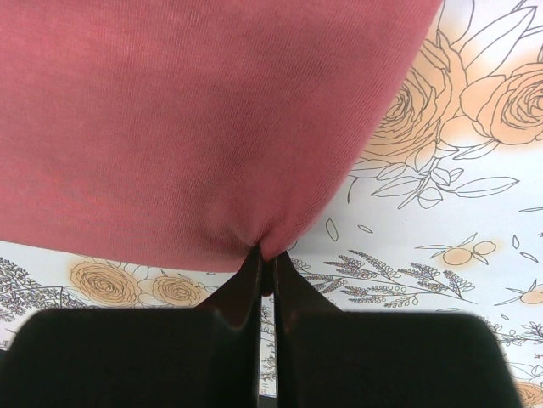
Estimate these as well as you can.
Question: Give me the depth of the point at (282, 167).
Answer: 117 millimetres

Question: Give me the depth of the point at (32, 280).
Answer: 190 millimetres

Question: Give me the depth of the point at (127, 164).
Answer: 117 millimetres

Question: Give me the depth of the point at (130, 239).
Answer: 139 millimetres

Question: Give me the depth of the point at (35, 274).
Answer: 186 millimetres

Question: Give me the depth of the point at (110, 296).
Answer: 191 millimetres

